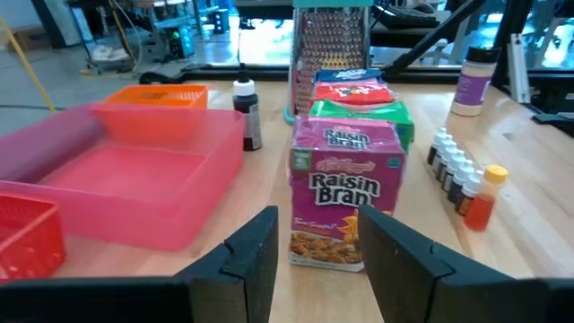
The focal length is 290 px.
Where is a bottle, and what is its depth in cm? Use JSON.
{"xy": [246, 100], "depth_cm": 37.7}
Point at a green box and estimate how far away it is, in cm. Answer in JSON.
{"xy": [391, 112], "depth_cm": 21.9}
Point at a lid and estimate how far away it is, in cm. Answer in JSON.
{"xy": [481, 55], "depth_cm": 46.1}
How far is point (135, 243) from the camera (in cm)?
26.6
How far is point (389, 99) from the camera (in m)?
0.245
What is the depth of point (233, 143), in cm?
34.2
